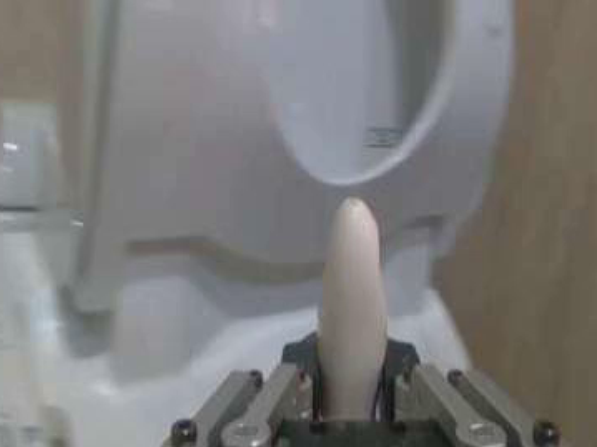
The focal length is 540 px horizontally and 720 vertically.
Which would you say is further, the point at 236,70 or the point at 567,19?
the point at 567,19

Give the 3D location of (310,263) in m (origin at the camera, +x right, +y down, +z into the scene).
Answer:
(0.010, 0.026, 0.470)

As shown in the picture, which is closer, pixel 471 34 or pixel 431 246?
pixel 471 34

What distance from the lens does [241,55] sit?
0.335 metres

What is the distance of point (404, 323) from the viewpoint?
1.790 feet

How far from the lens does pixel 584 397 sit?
745mm

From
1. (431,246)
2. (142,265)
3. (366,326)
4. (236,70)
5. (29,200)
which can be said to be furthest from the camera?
(431,246)

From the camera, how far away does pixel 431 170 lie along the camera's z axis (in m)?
0.474

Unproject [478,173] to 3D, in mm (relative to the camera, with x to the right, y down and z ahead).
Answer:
(173, -36, 508)

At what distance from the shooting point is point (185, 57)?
0.317 m

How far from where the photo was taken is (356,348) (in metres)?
0.168

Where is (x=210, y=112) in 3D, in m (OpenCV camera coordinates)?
(-0.055, -0.052, 0.337)

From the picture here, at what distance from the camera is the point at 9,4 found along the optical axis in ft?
1.992

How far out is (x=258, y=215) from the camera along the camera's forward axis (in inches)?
15.62

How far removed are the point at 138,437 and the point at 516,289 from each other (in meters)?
0.630

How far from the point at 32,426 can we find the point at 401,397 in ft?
0.729

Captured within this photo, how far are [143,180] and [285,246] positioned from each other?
0.132m

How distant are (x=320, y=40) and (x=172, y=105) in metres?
0.197

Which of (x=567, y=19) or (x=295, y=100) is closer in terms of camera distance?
(x=295, y=100)

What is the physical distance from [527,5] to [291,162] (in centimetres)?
55.9

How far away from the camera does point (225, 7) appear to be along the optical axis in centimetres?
32.4

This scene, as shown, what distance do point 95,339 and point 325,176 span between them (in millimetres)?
186

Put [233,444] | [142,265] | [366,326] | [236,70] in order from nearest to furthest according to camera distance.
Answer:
1. [233,444]
2. [366,326]
3. [236,70]
4. [142,265]
